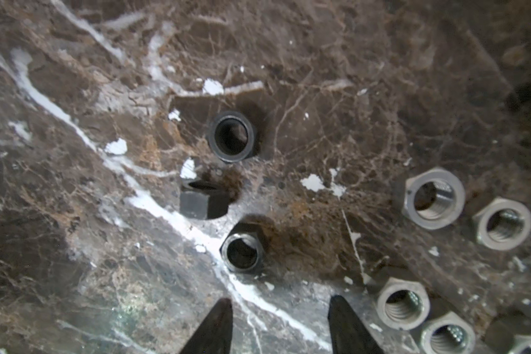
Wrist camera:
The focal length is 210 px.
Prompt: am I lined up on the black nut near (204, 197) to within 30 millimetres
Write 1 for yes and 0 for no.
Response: 0

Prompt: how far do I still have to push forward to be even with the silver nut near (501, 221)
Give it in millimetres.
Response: 19

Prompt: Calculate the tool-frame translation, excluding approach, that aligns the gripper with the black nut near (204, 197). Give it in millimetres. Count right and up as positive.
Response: [-32, 45]

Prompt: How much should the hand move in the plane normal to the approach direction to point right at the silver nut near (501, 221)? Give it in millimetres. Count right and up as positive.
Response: [100, 32]

